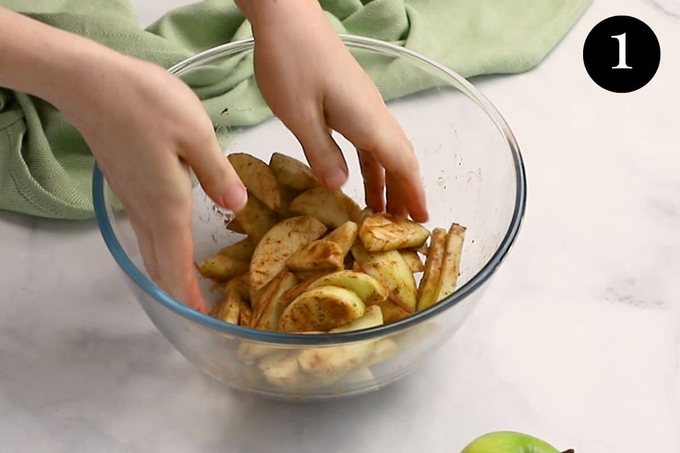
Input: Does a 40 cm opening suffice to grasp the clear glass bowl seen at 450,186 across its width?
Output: yes
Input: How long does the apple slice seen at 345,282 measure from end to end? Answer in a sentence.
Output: The physical length of the apple slice seen at 345,282 comes to roughly 5.6 cm.
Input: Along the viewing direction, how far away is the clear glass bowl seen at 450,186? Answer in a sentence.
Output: Looking through the camera, the clear glass bowl seen at 450,186 is about 88.3 cm away.
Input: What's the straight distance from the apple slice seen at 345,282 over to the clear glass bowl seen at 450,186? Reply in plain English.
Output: Straight-line distance, the apple slice seen at 345,282 to the clear glass bowl seen at 450,186: 16.7 cm.
